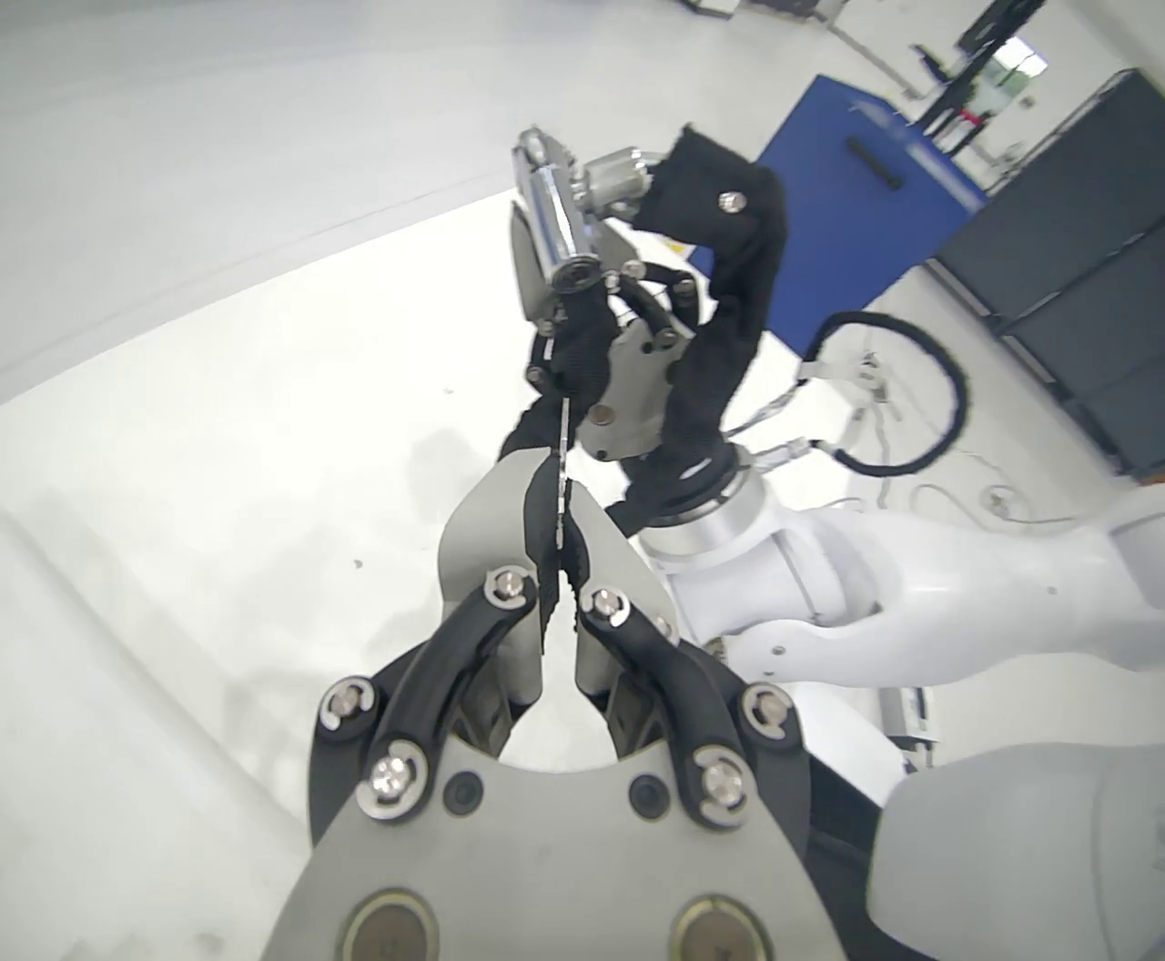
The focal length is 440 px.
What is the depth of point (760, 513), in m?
0.220
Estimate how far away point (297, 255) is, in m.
1.169
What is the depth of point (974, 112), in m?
2.995
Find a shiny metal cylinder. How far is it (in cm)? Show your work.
Position in the image: (564, 248)
Edge pixels: (531, 127), (577, 290)
Apparent size = √((577 - 531)² + (290 - 127)²) = 169 px
Real size ≈ 5.5 cm
Depth = focal length · real size / apparent size = 440 · 5.5 / 169 = 14.3 cm
